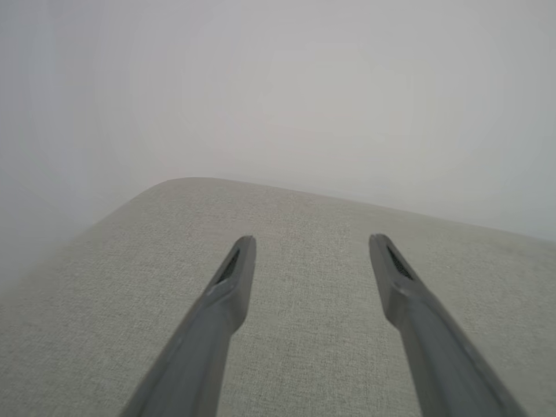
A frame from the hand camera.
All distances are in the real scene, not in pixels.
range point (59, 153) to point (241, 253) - 78.0 centimeters.
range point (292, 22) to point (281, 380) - 54.0 centimeters.
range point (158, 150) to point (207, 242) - 40.7 centimeters.
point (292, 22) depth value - 49.9 centimeters.
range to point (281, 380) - 21.3 centimeters.
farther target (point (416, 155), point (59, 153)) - Point (59, 153).
